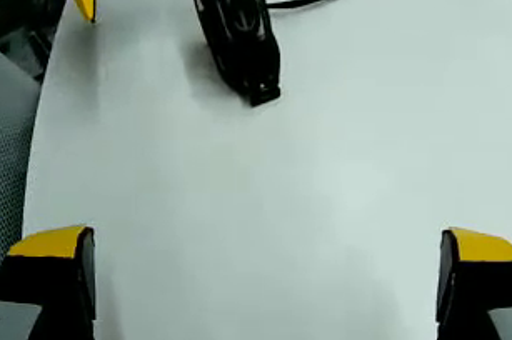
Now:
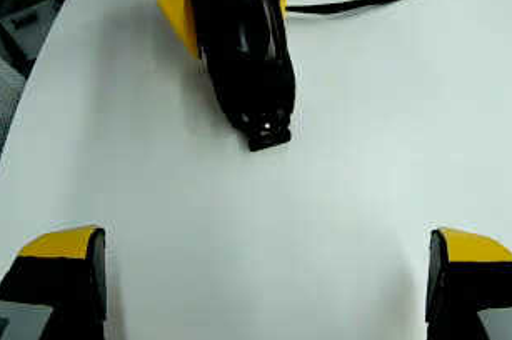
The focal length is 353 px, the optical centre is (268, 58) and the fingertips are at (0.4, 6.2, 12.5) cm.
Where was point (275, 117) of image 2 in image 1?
[267, 80]
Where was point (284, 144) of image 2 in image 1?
[277, 99]
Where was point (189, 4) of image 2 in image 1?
out of view
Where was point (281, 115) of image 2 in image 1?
[271, 78]
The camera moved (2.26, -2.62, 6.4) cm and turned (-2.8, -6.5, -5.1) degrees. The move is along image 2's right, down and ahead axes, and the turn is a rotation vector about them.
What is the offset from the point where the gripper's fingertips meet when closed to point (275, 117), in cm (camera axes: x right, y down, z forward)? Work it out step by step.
Same point in image 1: (267, 80)
Lens distortion: small
Corrected for the turn = (267, 80) rotated by (2.8, 6.5, 5.1) degrees = (306, 64)
Disparity in y = 64 - 117 = -53 px
Pixels from centre = 64 - 58 = 6 px
Depth = (focal length * move down - pixels from centre * move ahead) / disparity = (353 * (-2.62) - 6 * 6.4) / (-53) = (-924.86 - 38.4) / (-53) = -963.26 / (-53) = 18.2 cm
Right of the camera = (x - centre x) * depth / focal length = (275 - 268) * 18.2 / 353 = 0.4 cm
Down from the camera = (y - centre y) * depth / focal length = (117 - 58) * 18.2 / 353 = 3.0 cm
Offset = (right, down, depth) - fingertips = (0.4, 3.0, 18.2) - (0.4, 6.2, 12.5) = (0.0, -3.2, 5.7) cm
Is that point where the fingertips would close? no
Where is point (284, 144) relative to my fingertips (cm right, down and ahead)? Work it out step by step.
Same point in image 1: (277, 99)
Lens distortion: small
Corrected for the turn = (277, 99) rotated by (2.8, 6.5, 5.1) degrees = (314, 84)
Disparity in y = 84 - 144 = -60 px
Pixels from centre = 84 - 58 = 26 px
Depth = (focal length * move down - pixels from centre * move ahead) / disparity = (353 * (-2.62) - 26 * 6.4) / (-60) = (-924.86 - 166.4) / (-60) = -1091.26 / (-60) = 18.2 cm
Right of the camera = (x - centre x) * depth / focal length = (284 - 268) * 18.2 / 353 = 0.8 cm
Down from the camera = (y - centre y) * depth / focal length = (144 - 58) * 18.2 / 353 = 4.4 cm
Offset = (right, down, depth) - fingertips = (0.8, 4.4, 18.2) - (0.4, 6.2, 12.5) = (0.4, -1.8, 5.7) cm
Is that point where the fingertips would close? no
